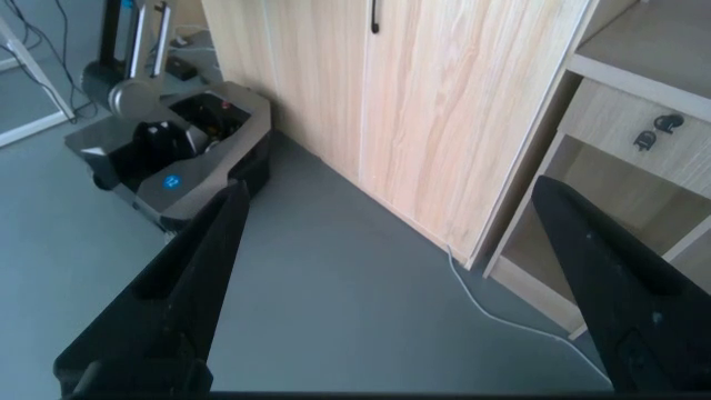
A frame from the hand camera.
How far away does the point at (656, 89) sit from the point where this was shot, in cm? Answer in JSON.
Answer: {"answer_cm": 53.0}
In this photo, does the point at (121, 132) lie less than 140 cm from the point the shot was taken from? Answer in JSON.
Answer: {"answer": true}
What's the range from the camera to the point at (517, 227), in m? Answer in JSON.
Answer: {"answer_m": 0.899}
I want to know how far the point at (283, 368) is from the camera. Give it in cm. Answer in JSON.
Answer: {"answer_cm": 88.3}
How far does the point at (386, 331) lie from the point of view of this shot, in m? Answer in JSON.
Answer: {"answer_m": 0.945}
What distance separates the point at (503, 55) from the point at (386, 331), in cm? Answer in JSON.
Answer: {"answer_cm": 68.5}
